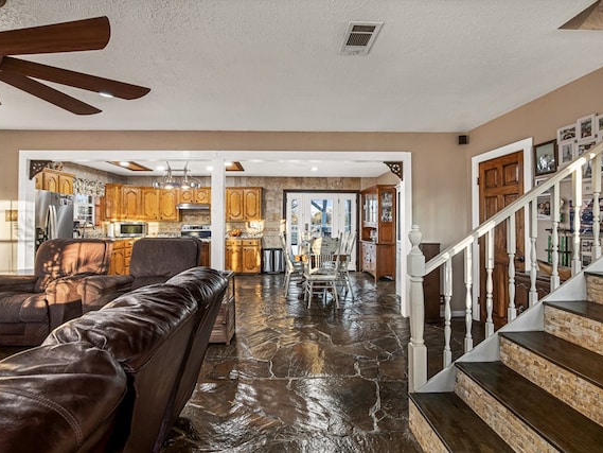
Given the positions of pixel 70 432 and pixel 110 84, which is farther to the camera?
pixel 110 84

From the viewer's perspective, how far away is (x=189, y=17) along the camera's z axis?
2.02 metres

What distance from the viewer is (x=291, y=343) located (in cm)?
347

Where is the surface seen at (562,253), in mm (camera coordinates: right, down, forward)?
(2189, 223, 2932)

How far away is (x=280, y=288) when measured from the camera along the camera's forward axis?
249 inches

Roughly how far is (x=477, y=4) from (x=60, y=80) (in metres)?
2.34

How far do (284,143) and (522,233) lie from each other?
2861 mm

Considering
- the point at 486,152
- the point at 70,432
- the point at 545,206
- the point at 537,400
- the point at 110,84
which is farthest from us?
the point at 486,152

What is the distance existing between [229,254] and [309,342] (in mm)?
4744

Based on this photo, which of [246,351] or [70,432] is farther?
[246,351]

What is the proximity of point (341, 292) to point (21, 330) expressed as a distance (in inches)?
172

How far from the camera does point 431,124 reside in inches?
164

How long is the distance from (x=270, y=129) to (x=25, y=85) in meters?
2.69

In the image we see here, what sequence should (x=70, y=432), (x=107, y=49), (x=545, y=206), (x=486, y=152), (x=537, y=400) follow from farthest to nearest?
(x=486, y=152), (x=545, y=206), (x=107, y=49), (x=537, y=400), (x=70, y=432)

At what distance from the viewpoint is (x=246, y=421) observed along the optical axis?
2.12 metres

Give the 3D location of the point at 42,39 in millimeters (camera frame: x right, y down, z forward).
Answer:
(-1151, -830, 1498)

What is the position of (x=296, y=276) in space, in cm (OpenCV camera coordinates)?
(-11, 103, 710)

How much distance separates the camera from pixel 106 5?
75.0 inches

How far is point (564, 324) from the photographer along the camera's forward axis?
1977 mm

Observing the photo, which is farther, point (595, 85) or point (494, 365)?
point (595, 85)

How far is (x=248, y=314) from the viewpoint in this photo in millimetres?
4535

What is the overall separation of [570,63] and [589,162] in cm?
77

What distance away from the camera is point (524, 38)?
2.27m
